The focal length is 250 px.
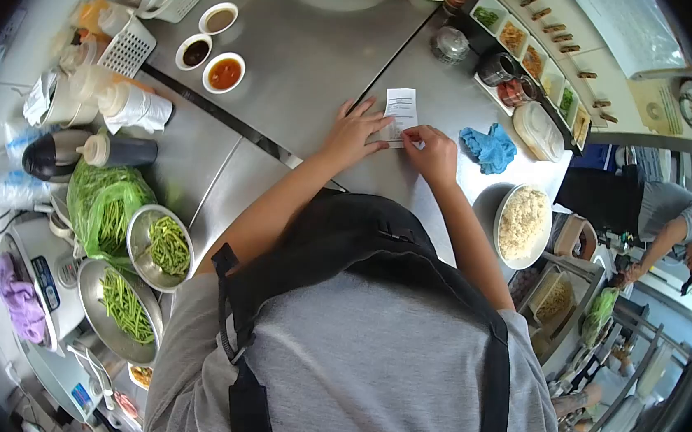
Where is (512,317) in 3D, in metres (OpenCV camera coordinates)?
(0.228, 0.135, 0.270)

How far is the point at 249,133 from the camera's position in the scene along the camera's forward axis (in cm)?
43.4

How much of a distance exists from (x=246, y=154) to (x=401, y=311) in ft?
1.271

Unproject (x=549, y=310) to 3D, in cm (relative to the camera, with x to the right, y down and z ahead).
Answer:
(105.2, 46.9, 91.6)

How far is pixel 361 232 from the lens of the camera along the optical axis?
0.920 ft

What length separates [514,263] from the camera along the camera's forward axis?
49.5 cm

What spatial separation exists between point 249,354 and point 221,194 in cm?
36.5

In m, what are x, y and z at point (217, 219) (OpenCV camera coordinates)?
(-0.250, 0.005, 0.448)

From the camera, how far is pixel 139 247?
1.295 ft

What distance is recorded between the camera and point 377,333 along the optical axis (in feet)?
0.556

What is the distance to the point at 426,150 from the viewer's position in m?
0.391

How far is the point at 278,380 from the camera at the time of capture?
136 millimetres

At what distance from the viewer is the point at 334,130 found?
0.416 metres

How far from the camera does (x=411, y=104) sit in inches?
17.79
